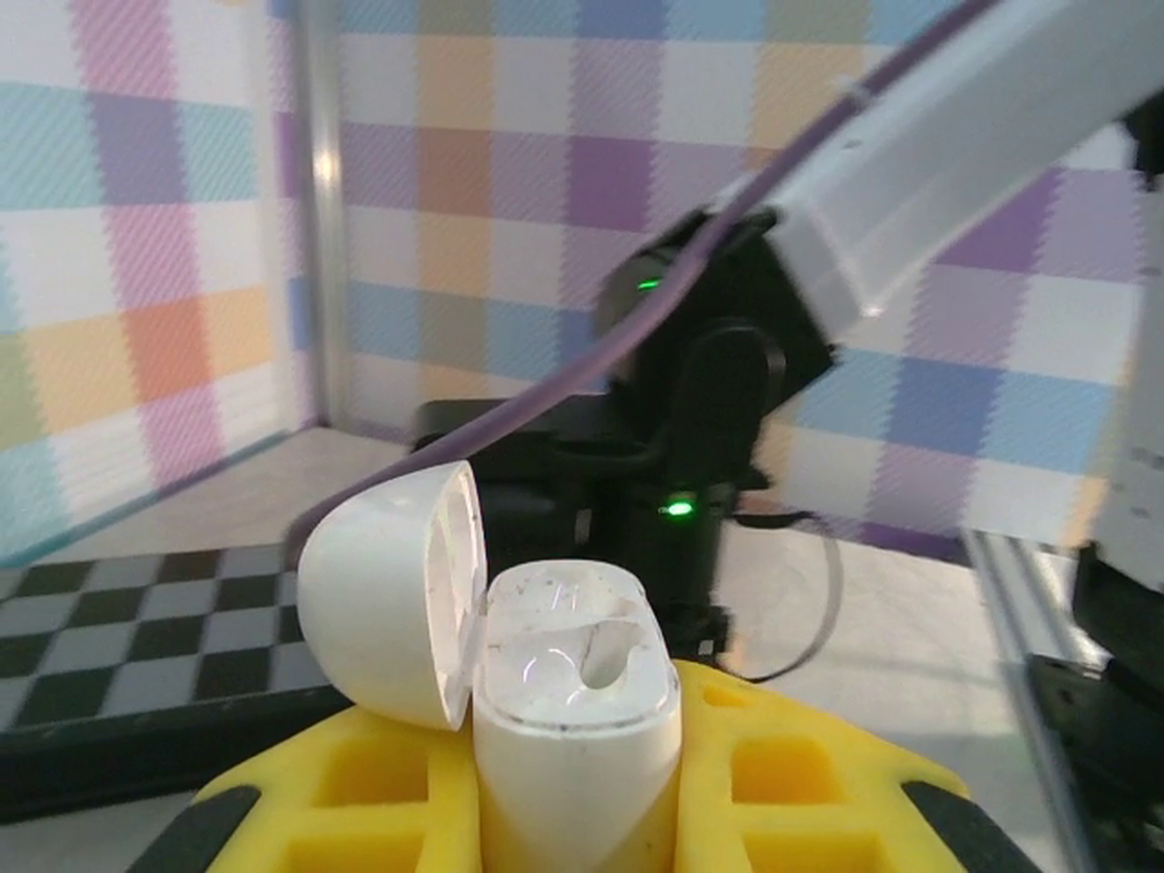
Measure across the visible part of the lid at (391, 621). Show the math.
Actual size ≈ 2.4 cm
Endpoints: (391, 481), (391, 715)
Size in pixels = 715 − 481 = 234 px
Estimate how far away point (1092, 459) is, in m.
0.65
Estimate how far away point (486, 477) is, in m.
0.25
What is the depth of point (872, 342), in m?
0.68
